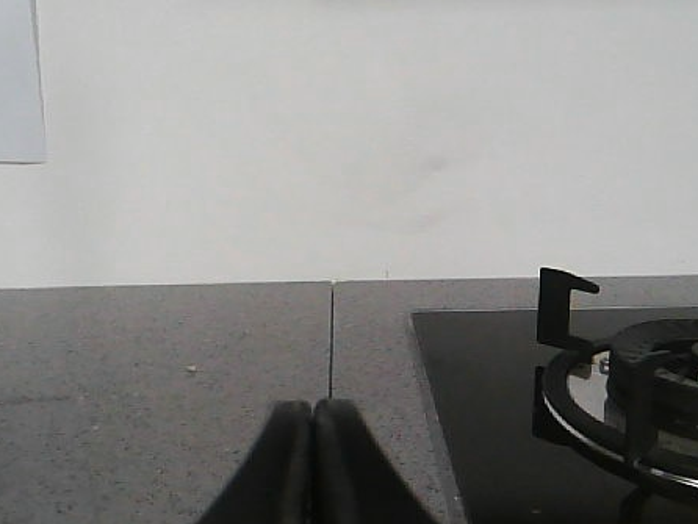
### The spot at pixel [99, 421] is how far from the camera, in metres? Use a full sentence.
Measured from the camera, the spot at pixel [99, 421] is 0.435 m away.

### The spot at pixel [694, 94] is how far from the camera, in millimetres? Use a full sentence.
The camera is separated from the spot at pixel [694, 94] by 651 mm.

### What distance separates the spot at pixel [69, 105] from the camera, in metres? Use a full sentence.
The depth of the spot at pixel [69, 105] is 0.646 m.

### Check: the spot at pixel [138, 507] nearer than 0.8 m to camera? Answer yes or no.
Yes.

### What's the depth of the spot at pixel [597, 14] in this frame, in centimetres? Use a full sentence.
The z-distance from the camera to the spot at pixel [597, 14] is 63.3 cm.

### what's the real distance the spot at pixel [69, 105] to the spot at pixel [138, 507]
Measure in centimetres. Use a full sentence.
Going straight from the spot at pixel [69, 105] to the spot at pixel [138, 507] covers 40.7 cm.

